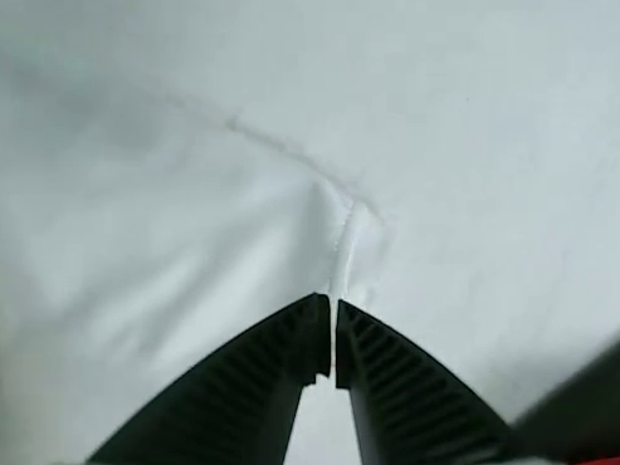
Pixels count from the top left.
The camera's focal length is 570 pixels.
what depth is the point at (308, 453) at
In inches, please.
About 11.3in
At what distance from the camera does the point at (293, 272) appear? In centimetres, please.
About 28.6cm
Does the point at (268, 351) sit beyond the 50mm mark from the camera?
Yes
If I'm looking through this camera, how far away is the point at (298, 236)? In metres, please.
About 0.286m
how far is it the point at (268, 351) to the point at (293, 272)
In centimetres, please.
About 17.1cm
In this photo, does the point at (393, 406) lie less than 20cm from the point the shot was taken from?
Yes
